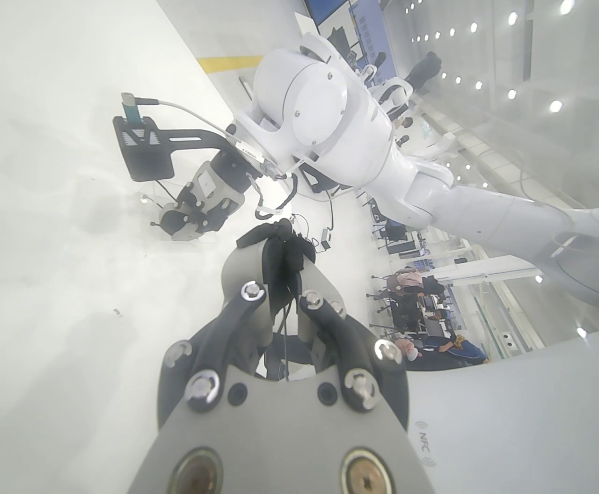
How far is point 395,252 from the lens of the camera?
4.451m

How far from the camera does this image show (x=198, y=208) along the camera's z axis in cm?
26.4

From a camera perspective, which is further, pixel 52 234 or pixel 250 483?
pixel 52 234

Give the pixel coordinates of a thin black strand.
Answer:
[284,326]

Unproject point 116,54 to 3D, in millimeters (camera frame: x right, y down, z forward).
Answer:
(-276, -308, 336)

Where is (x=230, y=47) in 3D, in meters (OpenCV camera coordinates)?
(-0.523, -1.780, 1.882)

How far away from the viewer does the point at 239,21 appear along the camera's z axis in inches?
85.66

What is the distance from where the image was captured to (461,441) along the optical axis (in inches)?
8.23

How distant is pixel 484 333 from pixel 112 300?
5.454 meters

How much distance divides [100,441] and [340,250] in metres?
2.815

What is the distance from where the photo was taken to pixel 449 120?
5050mm

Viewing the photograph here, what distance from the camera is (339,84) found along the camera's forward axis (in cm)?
21.3

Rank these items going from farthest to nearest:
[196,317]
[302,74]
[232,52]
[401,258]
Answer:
[401,258]
[232,52]
[196,317]
[302,74]

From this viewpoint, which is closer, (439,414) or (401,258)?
(439,414)

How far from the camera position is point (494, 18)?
12.343ft

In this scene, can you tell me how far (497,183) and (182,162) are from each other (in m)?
5.856

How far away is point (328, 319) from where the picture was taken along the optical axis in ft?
0.273

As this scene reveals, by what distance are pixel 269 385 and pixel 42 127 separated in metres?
0.375
